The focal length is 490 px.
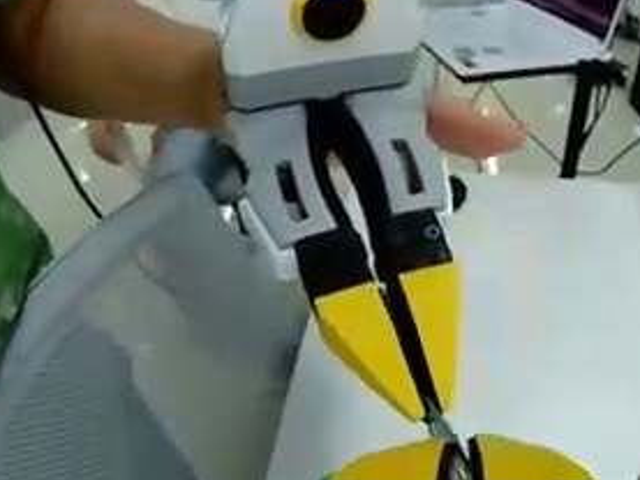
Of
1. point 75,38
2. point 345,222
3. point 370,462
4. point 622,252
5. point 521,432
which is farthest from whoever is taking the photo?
point 622,252

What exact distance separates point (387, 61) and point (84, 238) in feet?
0.739

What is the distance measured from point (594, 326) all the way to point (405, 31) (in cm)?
34.4

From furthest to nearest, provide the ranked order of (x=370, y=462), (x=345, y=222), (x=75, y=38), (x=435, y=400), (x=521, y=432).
1. (x=521, y=432)
2. (x=75, y=38)
3. (x=345, y=222)
4. (x=435, y=400)
5. (x=370, y=462)

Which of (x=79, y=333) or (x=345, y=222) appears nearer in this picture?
(x=345, y=222)

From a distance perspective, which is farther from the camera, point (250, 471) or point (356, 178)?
point (250, 471)

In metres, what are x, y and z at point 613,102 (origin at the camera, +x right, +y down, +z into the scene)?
(1.718, -0.832, 2.454)

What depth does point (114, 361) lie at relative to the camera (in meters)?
0.291

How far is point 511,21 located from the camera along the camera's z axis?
76.6cm

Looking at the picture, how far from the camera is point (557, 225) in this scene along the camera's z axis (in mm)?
501

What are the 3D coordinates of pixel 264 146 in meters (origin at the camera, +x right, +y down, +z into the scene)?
(-0.022, -0.035, 0.183)

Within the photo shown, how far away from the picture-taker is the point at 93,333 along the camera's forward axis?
283mm

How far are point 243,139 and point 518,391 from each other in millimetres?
294

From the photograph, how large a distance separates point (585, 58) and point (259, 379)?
61.6 centimetres

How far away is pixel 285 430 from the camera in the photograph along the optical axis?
35.6 cm

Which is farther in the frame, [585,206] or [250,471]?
[585,206]

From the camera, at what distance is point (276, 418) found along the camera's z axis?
1.233 feet

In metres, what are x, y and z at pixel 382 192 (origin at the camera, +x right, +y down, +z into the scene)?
(0.022, -0.017, 0.175)

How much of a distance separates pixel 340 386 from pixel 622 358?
241 mm

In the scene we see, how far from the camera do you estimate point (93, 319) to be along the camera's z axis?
286 mm

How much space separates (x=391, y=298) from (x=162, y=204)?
0.228 metres

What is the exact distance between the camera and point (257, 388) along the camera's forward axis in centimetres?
37.6

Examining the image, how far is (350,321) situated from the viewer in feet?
0.498
